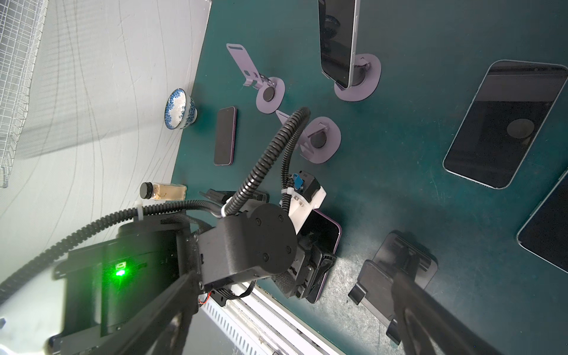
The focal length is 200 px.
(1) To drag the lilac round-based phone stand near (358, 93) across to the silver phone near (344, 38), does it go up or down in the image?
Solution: Up
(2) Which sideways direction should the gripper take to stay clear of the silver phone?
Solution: Left
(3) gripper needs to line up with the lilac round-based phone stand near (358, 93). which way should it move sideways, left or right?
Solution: Right
